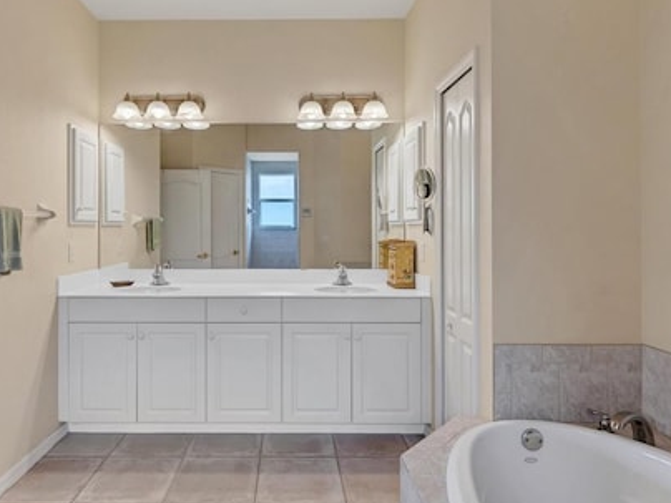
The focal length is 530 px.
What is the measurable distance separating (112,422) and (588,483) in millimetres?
2455

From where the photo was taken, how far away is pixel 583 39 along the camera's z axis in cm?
212

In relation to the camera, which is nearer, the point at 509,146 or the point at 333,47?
the point at 509,146

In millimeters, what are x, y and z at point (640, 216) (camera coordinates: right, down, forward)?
(1162, -139, 2160)

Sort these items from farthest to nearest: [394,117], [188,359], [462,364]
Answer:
[394,117] > [188,359] > [462,364]

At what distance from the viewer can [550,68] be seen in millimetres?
2112

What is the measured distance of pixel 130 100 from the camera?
136 inches

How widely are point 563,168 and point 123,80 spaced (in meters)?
2.80

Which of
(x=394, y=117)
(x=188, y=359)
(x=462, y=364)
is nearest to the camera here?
(x=462, y=364)

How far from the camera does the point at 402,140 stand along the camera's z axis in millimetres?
3572

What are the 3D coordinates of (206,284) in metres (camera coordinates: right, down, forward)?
(-0.89, 0.23, 3.60)

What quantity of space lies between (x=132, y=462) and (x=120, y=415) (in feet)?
1.17

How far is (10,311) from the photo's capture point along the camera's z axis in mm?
2404

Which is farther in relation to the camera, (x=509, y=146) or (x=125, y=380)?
(x=125, y=380)

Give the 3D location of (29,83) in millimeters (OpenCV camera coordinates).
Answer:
(-1557, -852, 2537)

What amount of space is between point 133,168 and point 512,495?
9.68 feet

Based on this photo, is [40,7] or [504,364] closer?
[504,364]

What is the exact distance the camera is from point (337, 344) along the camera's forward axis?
10.2 ft

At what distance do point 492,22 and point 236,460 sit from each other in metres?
2.41

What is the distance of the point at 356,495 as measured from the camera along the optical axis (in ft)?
8.27

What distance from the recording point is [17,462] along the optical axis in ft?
8.27

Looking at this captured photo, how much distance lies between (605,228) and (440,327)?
1.06 meters

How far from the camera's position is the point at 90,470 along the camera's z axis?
105 inches
